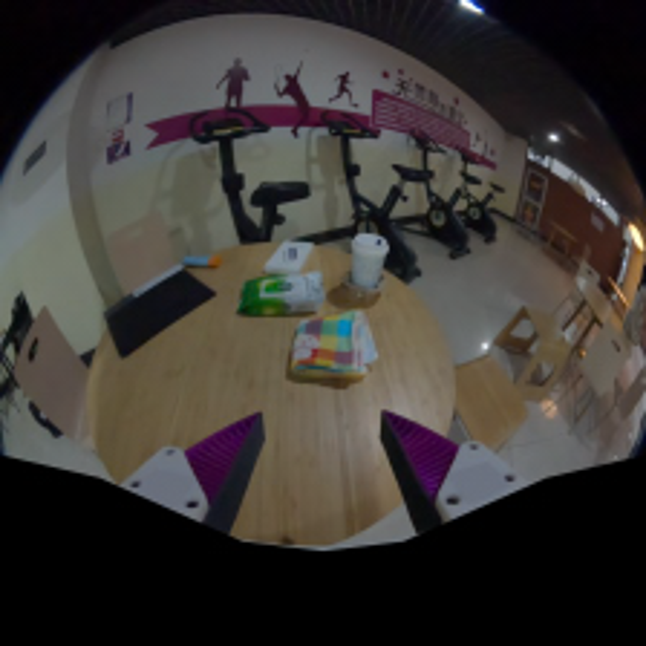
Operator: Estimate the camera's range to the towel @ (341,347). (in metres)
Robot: about 0.467 metres
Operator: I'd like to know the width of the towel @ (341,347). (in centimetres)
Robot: about 15.2 centimetres
